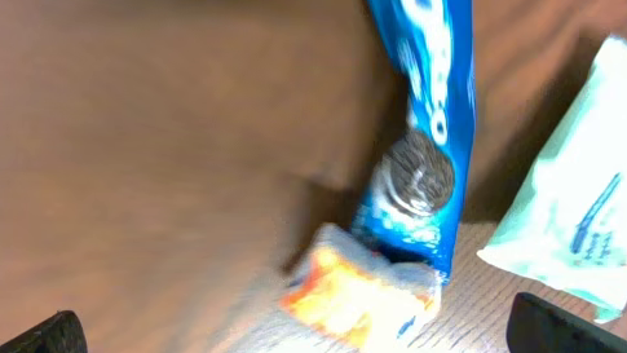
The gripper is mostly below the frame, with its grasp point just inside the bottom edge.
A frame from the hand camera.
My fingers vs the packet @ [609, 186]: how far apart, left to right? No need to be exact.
7 inches to the right
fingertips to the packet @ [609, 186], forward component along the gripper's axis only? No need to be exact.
around 5 inches
